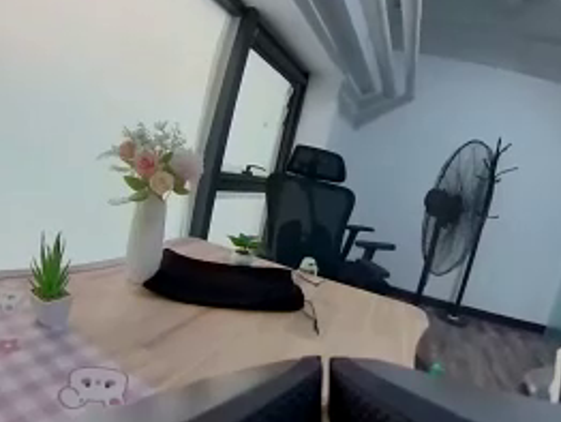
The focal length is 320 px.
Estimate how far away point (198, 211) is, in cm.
155.8
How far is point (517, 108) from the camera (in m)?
2.845
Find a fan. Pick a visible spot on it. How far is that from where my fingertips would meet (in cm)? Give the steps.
Where the fingertips would meet: at (346, 347), depth ≈ 11.0 cm
Fan: at (461, 198), depth ≈ 174.2 cm
Forward = object depth − fingertip depth = 174.2 − 11.0 = 163.2 cm
Right of the fingertips ≈ 76.9 cm
Down from the fingertips ≈ -6.0 cm
Total distance = √(forward² + right² + down²) = √(163.2² + 76.9² + (-6.0)²) = 180.5 cm
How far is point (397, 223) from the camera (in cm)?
308.7
